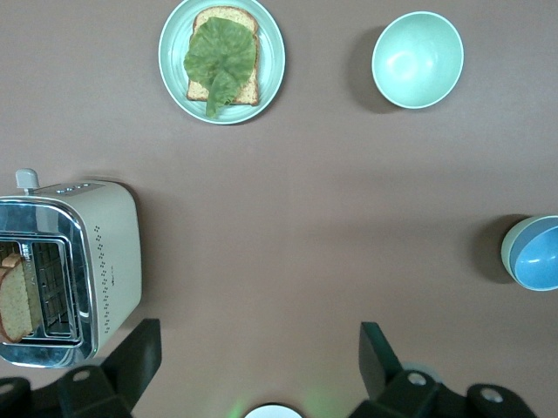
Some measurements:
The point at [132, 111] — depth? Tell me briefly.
Roughly 0.572 meters from the viewpoint.
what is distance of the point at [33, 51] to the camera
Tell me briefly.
0.552 meters or so.
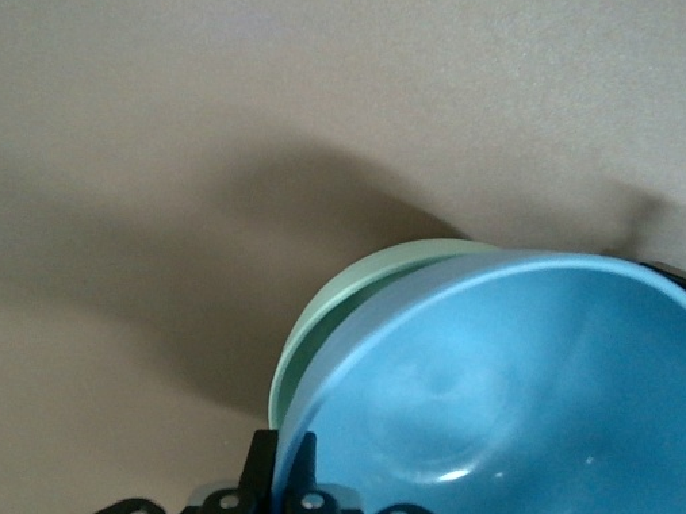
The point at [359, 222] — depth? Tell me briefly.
Roughly 0.228 meters from the viewpoint.
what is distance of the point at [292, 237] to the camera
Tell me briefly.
0.227 meters or so.
